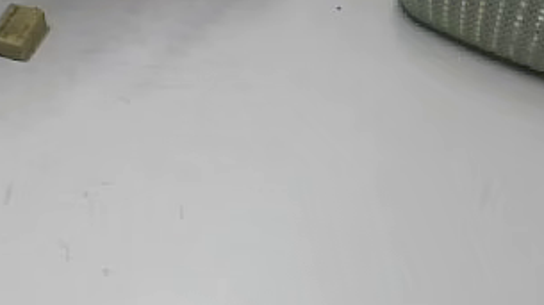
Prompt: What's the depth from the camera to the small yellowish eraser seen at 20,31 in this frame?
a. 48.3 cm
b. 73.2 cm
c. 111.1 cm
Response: a

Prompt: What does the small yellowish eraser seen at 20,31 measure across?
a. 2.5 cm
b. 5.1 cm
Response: a

